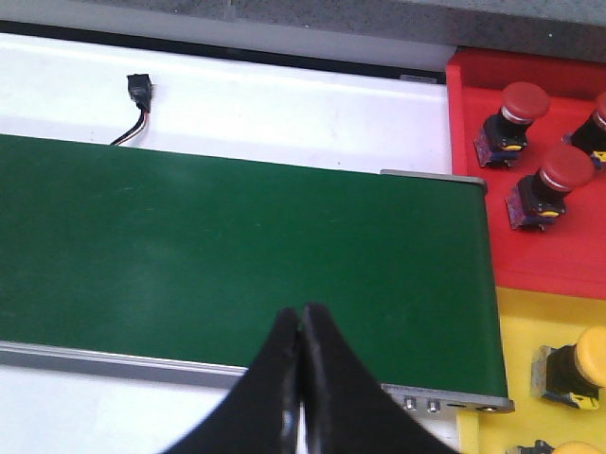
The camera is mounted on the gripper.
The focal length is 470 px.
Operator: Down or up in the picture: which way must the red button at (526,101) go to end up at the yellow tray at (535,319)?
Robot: down
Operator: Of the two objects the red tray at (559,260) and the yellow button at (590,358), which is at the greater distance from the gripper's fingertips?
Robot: the red tray
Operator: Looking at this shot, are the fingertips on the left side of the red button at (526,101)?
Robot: yes
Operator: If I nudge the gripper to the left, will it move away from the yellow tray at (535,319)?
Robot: yes
